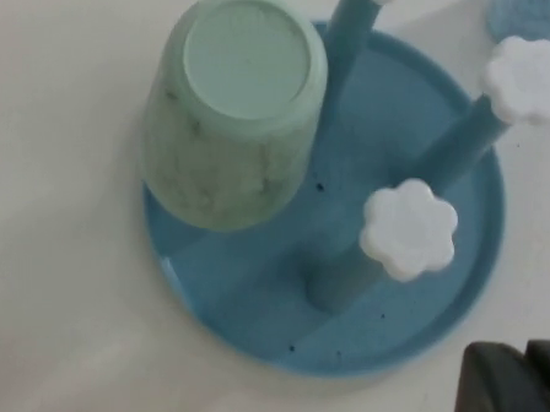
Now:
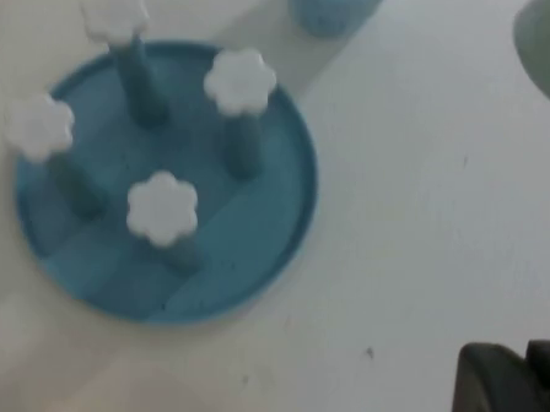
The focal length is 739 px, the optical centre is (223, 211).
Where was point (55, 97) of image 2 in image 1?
hidden
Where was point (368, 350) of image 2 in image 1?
out of view
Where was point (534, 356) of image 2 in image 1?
on the gripper
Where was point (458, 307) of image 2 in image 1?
out of view
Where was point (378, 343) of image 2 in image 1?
out of view
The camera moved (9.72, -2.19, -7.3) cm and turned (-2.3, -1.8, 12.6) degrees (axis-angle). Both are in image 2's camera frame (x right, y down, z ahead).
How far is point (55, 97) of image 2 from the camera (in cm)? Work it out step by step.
In image 1: hidden, so can't triangulate
Depth ≈ 50.9 cm
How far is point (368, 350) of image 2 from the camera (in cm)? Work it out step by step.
In image 1: out of view, so can't triangulate
Depth ≈ 45.8 cm
